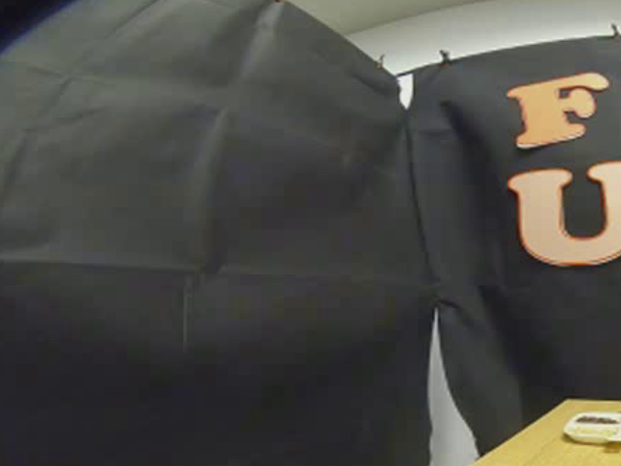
* **camera-to-surface at (576, 336) distance:** 86.8 cm.
* **the surface at (274, 423) camera range:** 75.8 cm.
* **farther item, the surface at (223, 143) vs the surface at (225, 424):** The surface at (223, 143).
* **depth to the surface at (146, 351):** 65.8 cm.
* **the surface at (597, 333) camera distance:** 82.9 cm.
* **the surface at (300, 128) depth:** 102.3 cm.
